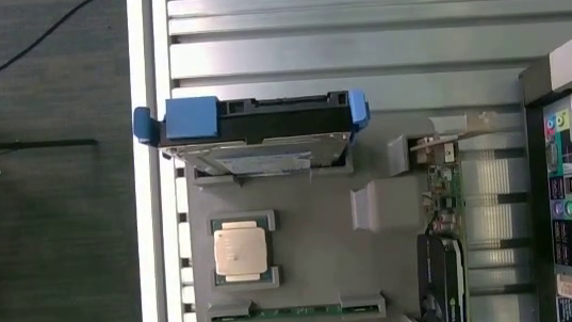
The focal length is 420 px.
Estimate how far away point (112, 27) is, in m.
1.25
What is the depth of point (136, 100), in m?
0.37
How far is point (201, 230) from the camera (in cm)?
36.4
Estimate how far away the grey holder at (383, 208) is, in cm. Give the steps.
Actual span ~ 2.8 cm
Edge pixels: (387, 178), (388, 230)
Apparent span = sqrt((388 - 387)**2 + (230 - 178)**2) = 52 px
Depth = focal length * actual span / apparent span = 420 * 2.8 / 52 = 22.6 cm
